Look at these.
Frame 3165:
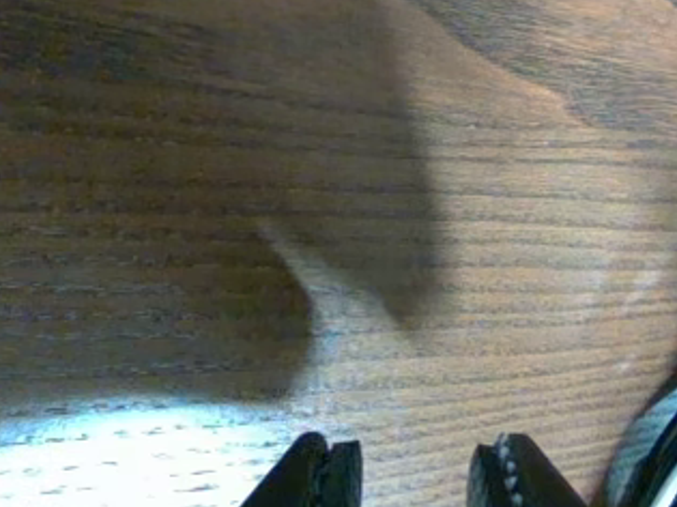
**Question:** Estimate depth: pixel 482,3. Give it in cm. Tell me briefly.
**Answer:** Depth: 9.3 cm.

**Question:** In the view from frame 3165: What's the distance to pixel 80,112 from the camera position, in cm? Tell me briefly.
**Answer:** Estimated at 8.0 cm.

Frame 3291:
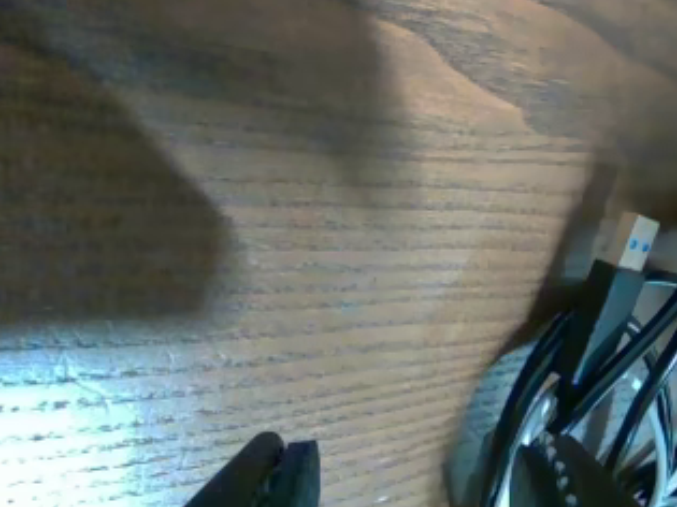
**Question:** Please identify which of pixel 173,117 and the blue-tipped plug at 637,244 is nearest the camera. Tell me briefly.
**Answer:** pixel 173,117

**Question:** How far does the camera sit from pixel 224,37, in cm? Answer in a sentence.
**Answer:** Pixel 224,37 sits about 9.5 cm away.

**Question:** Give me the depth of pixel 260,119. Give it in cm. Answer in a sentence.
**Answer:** Its depth is about 10.3 cm.

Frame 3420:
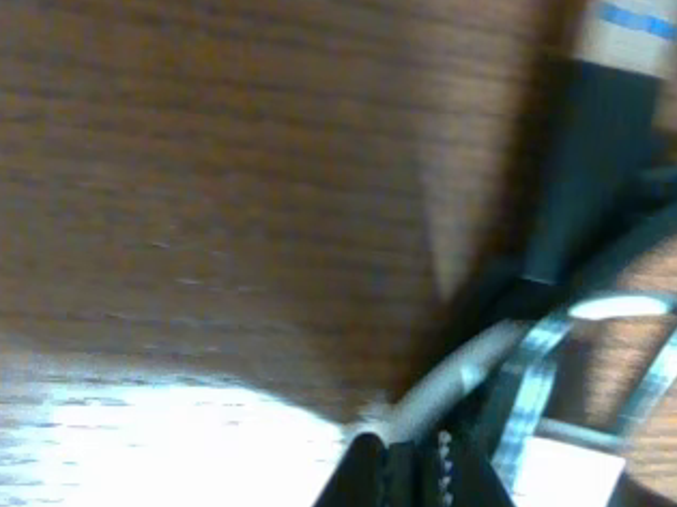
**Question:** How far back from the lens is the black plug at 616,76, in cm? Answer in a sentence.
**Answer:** I'd say 8.7 cm.

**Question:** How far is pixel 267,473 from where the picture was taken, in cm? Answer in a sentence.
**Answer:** The camera is 10.5 cm from pixel 267,473.

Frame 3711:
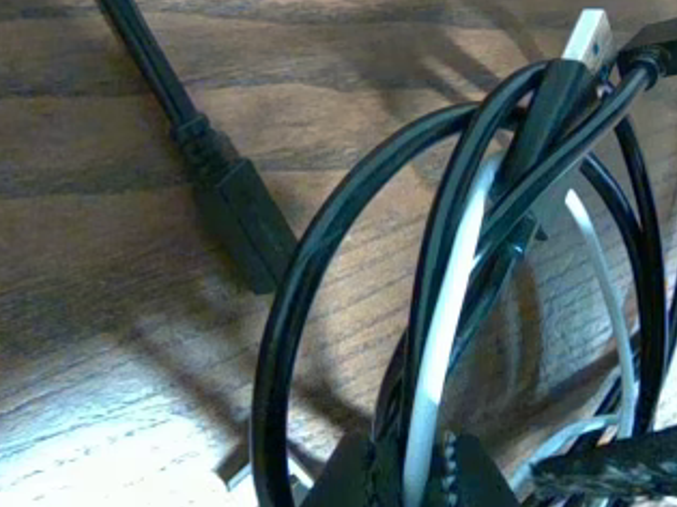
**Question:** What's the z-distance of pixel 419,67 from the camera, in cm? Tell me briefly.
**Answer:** Around 14.0 cm.

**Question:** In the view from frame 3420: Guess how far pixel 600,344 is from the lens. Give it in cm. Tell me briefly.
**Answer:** 11.0 cm.

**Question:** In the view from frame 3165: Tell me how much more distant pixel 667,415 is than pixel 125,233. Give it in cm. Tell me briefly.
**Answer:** Approximately 6.5 cm.

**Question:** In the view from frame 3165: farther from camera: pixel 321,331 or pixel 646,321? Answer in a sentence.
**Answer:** Pixel 646,321 is further.

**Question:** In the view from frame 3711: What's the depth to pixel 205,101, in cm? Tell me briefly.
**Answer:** Estimated at 11.7 cm.

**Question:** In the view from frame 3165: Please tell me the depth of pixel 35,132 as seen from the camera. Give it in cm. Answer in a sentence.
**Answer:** That's 7.9 cm.

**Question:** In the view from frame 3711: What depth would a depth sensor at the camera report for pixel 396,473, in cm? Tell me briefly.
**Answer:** Approximately 9.2 cm.

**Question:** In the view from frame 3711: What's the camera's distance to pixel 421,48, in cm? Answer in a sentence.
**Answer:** The depth is 14.0 cm.

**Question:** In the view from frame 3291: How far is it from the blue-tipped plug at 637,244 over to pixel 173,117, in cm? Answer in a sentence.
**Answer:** I'd say 10.9 cm.

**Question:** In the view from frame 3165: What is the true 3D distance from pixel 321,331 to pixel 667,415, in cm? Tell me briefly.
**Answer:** 9.3 cm

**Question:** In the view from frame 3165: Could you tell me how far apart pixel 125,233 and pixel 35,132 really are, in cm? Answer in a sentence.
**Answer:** I get 1.5 cm.

